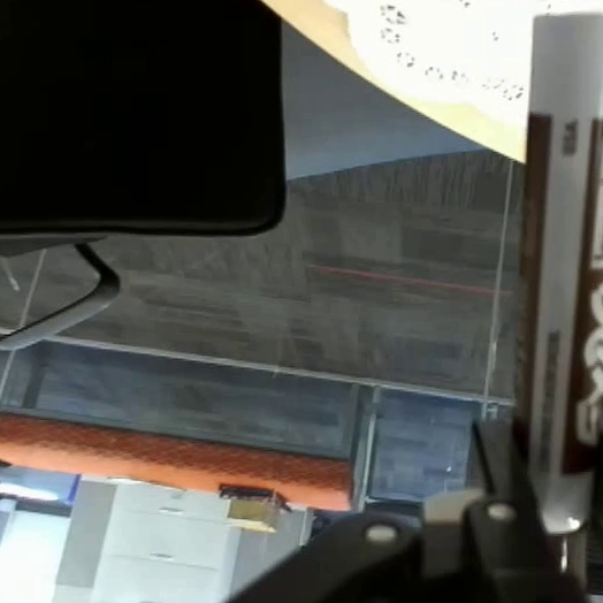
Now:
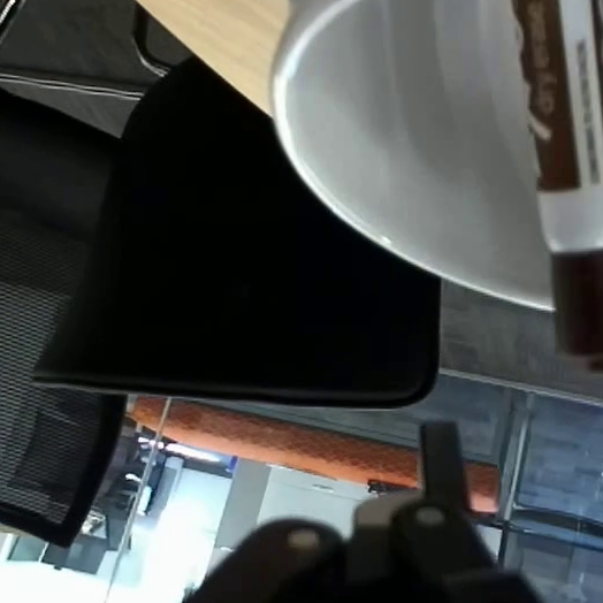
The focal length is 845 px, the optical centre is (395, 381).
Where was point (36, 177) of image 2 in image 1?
out of view
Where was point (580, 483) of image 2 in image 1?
[429, 485]
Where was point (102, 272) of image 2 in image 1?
out of view
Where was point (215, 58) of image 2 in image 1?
out of view
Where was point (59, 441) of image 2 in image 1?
out of view
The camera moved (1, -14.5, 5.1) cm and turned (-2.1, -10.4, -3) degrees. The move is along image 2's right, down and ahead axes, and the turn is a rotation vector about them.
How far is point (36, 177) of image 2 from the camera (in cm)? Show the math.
In image 1: out of view, so can't triangulate
Estimated depth ≈ 119.3 cm
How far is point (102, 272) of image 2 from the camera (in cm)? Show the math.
In image 1: out of view, so can't triangulate
Estimated depth ≈ 68.5 cm
